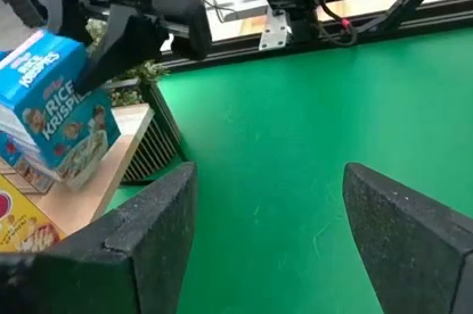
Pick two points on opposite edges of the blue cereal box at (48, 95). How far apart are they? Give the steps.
Real size: about 10.9 cm
Edges: (12, 53), (101, 156)
Size in the image = sqrt((101 - 12)^2 + (156 - 53)^2) = 136 px
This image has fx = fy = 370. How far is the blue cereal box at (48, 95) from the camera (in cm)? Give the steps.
Depth = focal length * real size / size in the image = 370 * 10.9 / 136 = 29.7 cm
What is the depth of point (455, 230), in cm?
6.6
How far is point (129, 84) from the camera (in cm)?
40.2
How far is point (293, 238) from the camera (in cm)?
40.6
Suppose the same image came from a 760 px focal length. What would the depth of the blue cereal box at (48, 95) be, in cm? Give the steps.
Depth = focal length * real size / size in the image = 760 * 10.9 / 136 = 60.9 cm
